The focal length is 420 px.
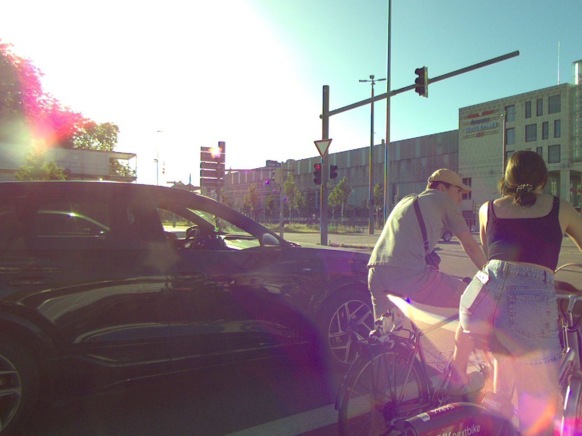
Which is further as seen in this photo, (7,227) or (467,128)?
(467,128)

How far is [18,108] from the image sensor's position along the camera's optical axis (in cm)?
5453

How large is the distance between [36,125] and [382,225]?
6428cm

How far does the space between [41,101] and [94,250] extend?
5599 centimetres

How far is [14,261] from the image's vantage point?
8.32 feet

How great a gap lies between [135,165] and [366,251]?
4907cm

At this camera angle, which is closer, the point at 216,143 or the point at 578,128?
the point at 216,143

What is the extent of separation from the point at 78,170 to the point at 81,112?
25.2m

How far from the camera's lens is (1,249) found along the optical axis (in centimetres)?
270

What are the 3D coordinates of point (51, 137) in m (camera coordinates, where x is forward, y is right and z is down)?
(50.78, -28.51, -9.22)

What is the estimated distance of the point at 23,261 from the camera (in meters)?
2.53

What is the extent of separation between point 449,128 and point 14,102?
2576 inches

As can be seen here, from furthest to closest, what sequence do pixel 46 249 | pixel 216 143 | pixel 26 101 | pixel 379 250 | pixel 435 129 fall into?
pixel 435 129, pixel 26 101, pixel 216 143, pixel 46 249, pixel 379 250

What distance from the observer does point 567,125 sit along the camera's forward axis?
59.3 meters

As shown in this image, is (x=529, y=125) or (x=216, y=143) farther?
(x=529, y=125)

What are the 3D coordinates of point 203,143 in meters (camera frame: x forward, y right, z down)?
(32.80, -6.79, -5.55)

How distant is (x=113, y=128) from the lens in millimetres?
67302

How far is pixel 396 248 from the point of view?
2.46 meters

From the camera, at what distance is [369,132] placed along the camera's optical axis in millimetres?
40387

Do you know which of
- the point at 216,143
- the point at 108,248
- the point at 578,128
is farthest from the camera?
the point at 578,128

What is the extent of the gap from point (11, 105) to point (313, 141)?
45262 mm

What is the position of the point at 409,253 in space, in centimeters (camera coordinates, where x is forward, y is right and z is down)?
(246, 70, 20)

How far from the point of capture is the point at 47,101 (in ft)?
168
